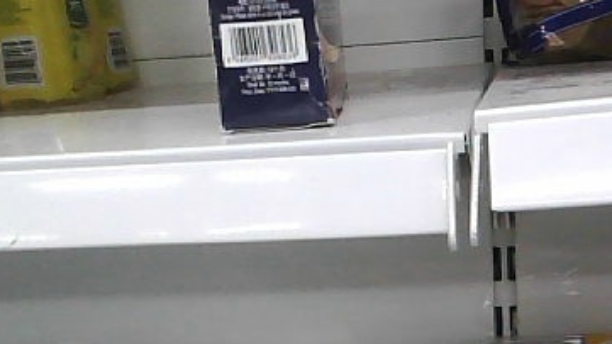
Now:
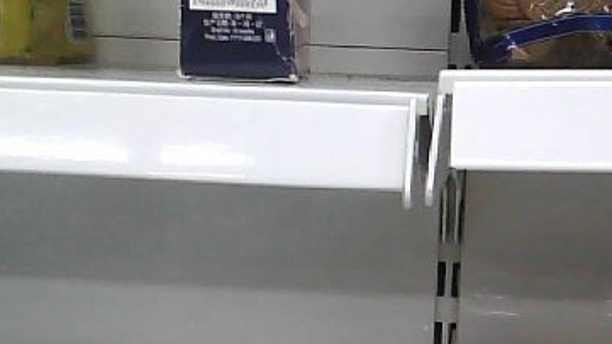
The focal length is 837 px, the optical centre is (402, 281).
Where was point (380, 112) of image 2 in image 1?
[419, 157]
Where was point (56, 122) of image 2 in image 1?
[112, 197]
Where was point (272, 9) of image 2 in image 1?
[303, 58]
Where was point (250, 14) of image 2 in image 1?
[282, 66]
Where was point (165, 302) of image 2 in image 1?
[230, 310]
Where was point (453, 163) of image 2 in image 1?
[495, 207]
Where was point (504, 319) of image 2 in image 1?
[563, 298]
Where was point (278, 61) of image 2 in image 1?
[315, 107]
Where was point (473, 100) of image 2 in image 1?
[510, 140]
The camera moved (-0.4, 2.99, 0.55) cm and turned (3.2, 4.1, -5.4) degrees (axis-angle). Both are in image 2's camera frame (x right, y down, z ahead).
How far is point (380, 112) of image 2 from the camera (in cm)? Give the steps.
In image 1: (419, 157)
Lens distortion: small
Without the rotation = (419, 157) rotated by (-3.2, -4.1, 5.4) degrees = (369, 204)
Parallax in y = 204 − 112 = 92 px
Pixels from centre = 204 − 281 = -77 px
Depth = (focal length × move down − pixels from centre × move ahead) ÷ parallax = (837 × 2.99 − (-77) × 0.55) ÷ 92 = (2502.63 − (-42.35)) ÷ 92 = 2544.98 ÷ 92 = 27.7 cm
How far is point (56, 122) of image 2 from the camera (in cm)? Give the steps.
In image 1: (112, 197)
Lens distortion: small
Without the rotation = (112, 197) rotated by (-3.2, -4.1, 5.4) degrees = (52, 212)
Parallax in y = 212 − 122 = 90 px
Pixels from centre = 212 − 281 = -69 px
Depth = (focal length × move down − pixels from centre × move ahead) ÷ parallax = (837 × 2.99 − (-69) × 0.55) ÷ 90 = (2502.63 − (-37.95)) ÷ 90 = 2540.58 ÷ 90 = 28.2 cm
